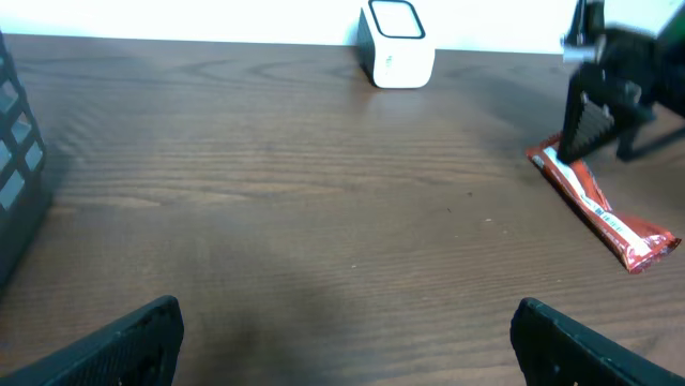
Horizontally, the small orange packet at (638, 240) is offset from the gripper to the right.
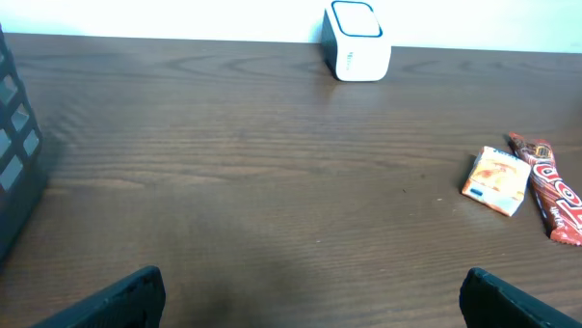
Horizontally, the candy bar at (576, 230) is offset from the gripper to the right.
